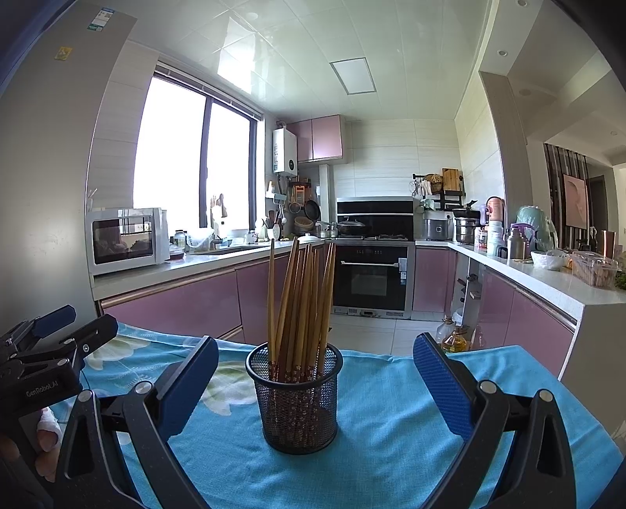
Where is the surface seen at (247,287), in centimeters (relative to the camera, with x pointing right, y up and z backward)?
(-37.5, -9.0, -130.1)

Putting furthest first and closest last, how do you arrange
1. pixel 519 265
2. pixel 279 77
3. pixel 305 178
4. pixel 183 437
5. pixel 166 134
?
pixel 305 178 → pixel 279 77 → pixel 166 134 → pixel 519 265 → pixel 183 437

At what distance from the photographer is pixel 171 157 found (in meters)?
1.396

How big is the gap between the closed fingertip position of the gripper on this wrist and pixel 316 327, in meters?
0.116

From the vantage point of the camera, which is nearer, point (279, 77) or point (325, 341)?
point (325, 341)

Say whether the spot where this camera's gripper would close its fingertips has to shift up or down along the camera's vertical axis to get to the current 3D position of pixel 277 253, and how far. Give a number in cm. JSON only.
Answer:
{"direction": "up", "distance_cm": 15.8}

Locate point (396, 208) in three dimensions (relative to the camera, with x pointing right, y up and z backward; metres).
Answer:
(0.926, 0.710, -2.545)

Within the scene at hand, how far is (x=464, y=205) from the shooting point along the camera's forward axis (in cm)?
227.6

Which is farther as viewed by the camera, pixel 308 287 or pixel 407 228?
pixel 407 228

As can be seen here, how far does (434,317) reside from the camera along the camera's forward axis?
2.186m

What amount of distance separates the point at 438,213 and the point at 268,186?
1.920 m

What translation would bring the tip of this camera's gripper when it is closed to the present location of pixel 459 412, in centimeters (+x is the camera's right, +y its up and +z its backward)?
(5.1, -1.5, 6.5)

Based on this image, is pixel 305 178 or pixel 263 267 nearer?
pixel 263 267

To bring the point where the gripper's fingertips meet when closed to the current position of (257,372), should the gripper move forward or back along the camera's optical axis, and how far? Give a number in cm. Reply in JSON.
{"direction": "forward", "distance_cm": 8.5}

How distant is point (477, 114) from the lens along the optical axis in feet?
4.505

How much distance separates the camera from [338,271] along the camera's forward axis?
8.116 ft

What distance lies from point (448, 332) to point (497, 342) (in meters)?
0.684

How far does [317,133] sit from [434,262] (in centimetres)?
198.7

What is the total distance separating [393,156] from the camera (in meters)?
2.566

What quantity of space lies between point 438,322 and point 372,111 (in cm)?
245.1

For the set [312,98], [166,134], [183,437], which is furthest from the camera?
[312,98]

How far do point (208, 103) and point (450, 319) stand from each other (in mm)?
2639

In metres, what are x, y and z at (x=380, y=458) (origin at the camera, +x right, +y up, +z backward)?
(0.065, -0.184, -0.177)

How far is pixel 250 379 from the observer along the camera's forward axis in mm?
323

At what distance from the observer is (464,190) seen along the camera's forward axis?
227.9cm

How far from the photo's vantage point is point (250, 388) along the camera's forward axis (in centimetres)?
30.1

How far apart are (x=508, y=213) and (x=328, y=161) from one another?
2.106 meters
